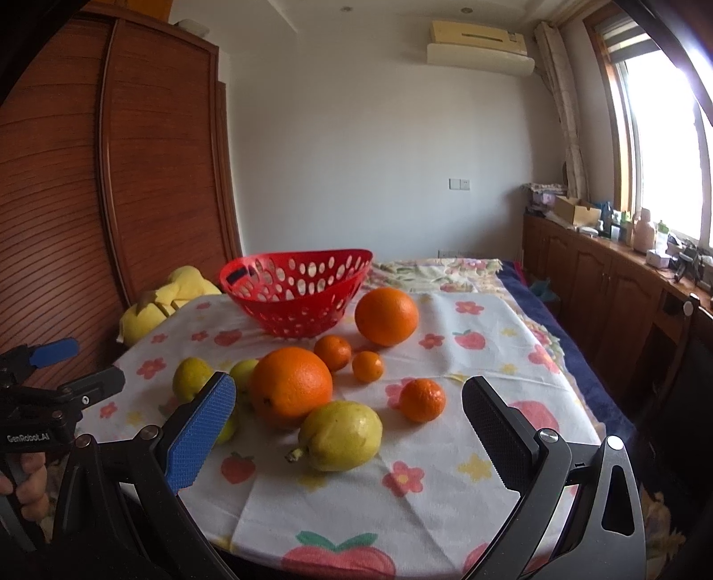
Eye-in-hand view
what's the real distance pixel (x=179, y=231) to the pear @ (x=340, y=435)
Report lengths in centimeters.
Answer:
115.7
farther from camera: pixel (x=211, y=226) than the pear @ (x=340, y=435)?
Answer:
yes
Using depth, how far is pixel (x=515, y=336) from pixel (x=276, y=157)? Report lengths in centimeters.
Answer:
229.3
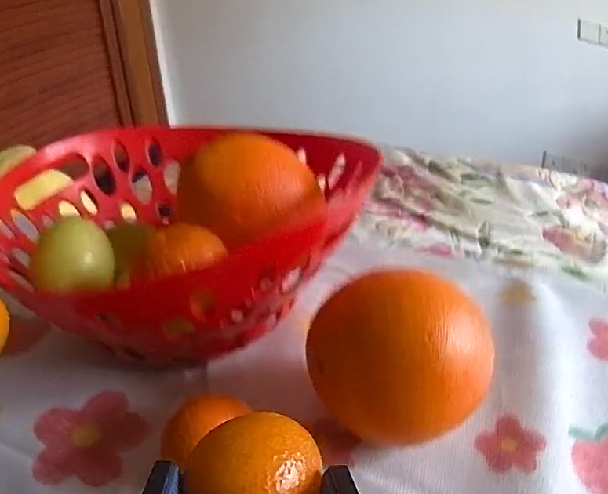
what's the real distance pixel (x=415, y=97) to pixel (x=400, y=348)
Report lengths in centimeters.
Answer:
197.1
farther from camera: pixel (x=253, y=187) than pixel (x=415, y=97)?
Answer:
no
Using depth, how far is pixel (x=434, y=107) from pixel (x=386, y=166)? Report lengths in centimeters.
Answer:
90.9
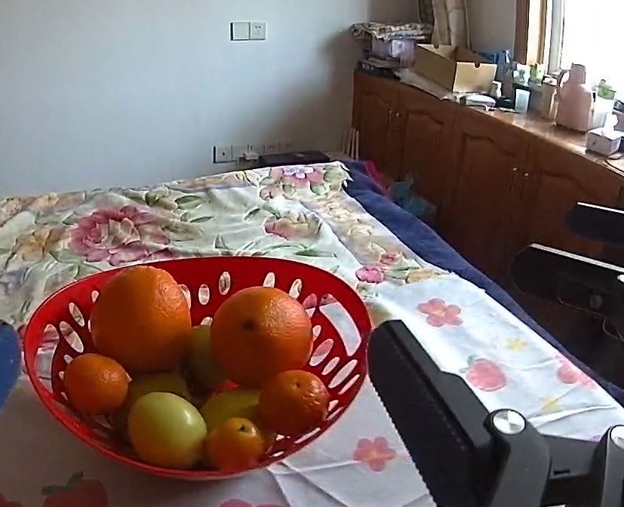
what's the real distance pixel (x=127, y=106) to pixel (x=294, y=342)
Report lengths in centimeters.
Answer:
190.0
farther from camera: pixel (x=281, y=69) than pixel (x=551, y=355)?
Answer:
yes
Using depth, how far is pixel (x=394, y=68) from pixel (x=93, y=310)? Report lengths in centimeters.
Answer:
202.9
